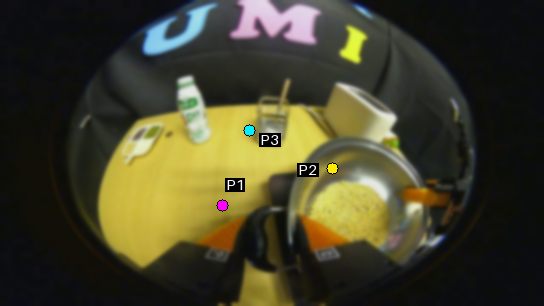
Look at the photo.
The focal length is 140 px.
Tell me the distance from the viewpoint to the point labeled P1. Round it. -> 23 centimetres
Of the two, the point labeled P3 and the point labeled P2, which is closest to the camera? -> The point labeled P2
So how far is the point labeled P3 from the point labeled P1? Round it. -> 25 centimetres
